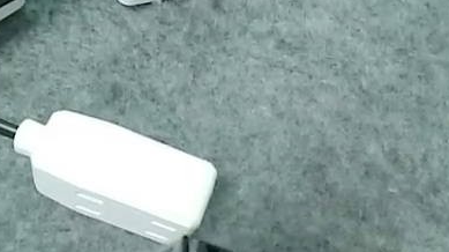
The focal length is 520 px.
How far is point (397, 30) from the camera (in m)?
0.238
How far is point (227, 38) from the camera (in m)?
0.206
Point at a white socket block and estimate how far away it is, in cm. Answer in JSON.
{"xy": [121, 173], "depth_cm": 14.4}
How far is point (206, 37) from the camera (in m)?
0.203
